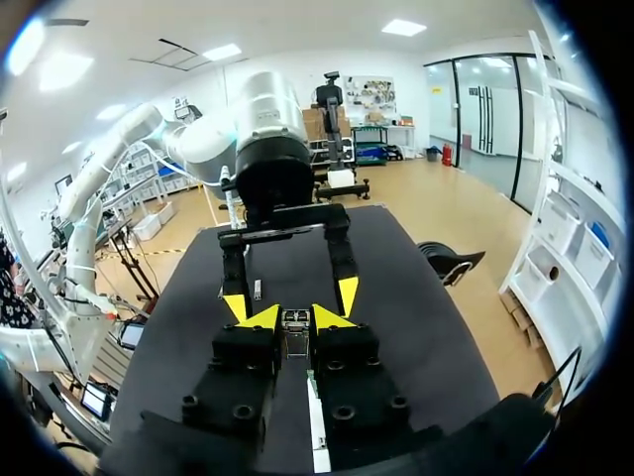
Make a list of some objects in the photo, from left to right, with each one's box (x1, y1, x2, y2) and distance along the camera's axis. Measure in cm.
white storage bin: [134, 214, 160, 241], 248.7 cm
white storage bin: [158, 202, 174, 225], 289.0 cm
cardboard box: [366, 112, 384, 124], 319.1 cm
black chair: [417, 242, 485, 287], 69.3 cm
red fire extinguisher: [442, 144, 453, 167], 308.5 cm

